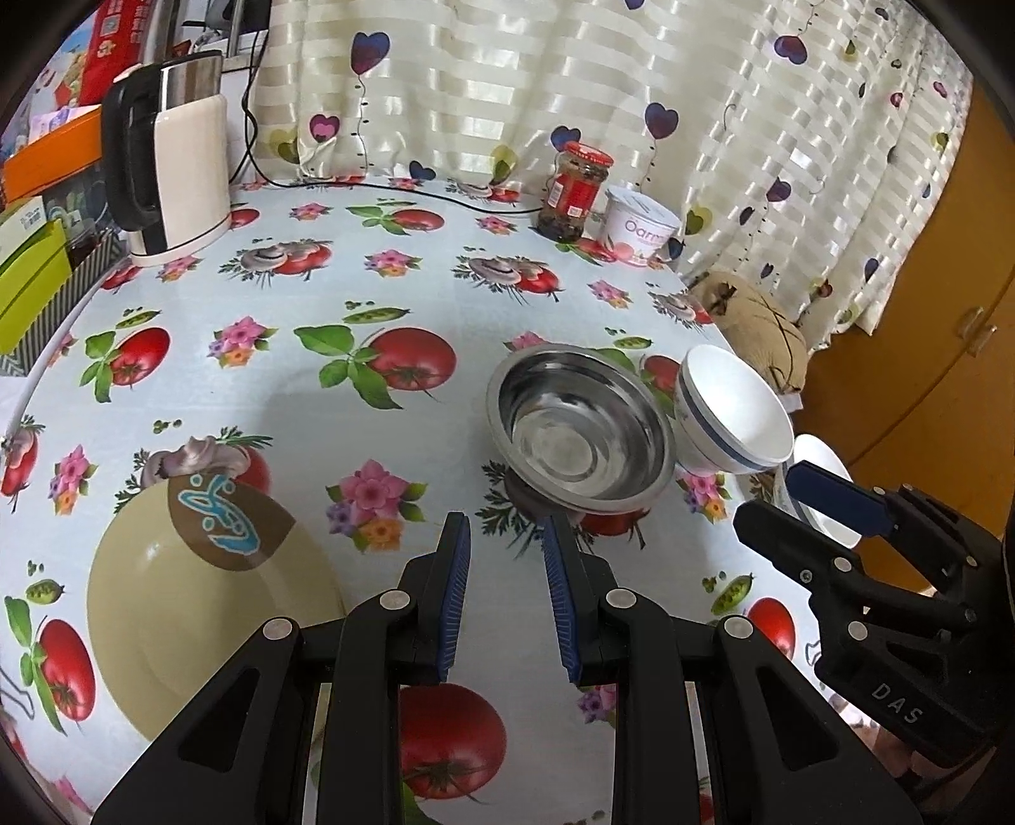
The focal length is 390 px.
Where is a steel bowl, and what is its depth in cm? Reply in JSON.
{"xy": [576, 422], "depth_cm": 28.4}
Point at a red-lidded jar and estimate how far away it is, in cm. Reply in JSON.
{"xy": [583, 167], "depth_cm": 38.9}
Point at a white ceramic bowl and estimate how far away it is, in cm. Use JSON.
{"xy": [731, 414], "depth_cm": 29.1}
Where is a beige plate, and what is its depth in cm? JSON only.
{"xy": [202, 556], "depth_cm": 14.0}
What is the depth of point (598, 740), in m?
0.157
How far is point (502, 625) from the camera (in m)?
0.189
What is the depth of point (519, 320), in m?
0.344
